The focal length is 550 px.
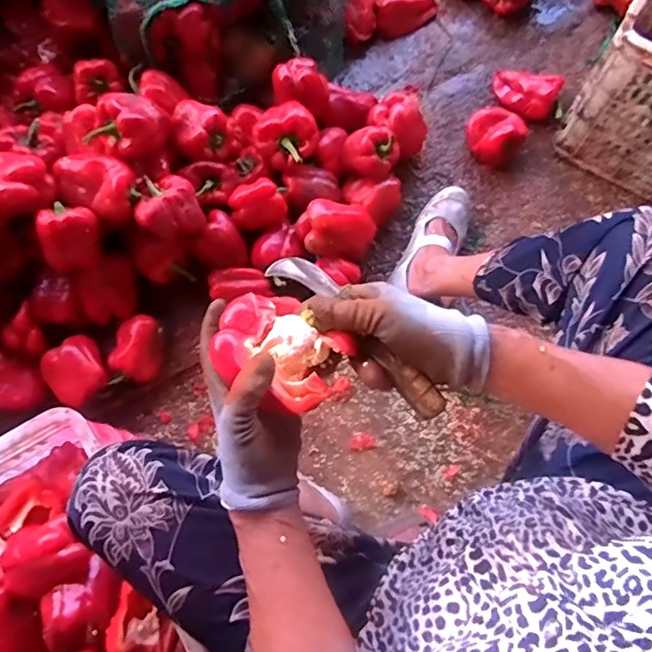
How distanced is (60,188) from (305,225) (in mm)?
377

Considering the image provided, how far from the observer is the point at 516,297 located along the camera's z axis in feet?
2.373

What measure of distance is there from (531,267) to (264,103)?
0.640 m

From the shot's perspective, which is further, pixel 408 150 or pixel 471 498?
pixel 408 150

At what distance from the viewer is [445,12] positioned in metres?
1.157

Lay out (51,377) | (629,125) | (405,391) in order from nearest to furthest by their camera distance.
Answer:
(405,391) < (51,377) < (629,125)

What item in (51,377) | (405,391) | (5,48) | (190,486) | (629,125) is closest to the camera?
(405,391)

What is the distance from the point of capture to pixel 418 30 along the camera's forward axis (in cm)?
116.0

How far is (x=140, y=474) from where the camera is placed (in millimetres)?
483

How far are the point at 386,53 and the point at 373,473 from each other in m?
0.840

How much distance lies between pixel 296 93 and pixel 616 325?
648 millimetres

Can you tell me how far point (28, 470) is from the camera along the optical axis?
0.718 metres

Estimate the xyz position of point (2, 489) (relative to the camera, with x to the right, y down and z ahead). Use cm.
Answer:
(-41.1, 20.7, 69.9)

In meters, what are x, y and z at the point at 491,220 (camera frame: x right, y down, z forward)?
(0.316, -0.201, 1.043)

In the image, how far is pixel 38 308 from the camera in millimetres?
872

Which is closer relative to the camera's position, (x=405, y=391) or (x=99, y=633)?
(x=405, y=391)

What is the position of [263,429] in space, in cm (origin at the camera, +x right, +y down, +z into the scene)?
(-4.9, 8.1, 42.8)

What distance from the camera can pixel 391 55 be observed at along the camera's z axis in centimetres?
113.8

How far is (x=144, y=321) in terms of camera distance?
0.891 m

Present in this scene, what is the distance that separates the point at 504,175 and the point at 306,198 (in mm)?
398

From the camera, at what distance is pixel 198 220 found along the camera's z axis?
33.41 inches

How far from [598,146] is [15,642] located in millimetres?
1184

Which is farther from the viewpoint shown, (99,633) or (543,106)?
(543,106)
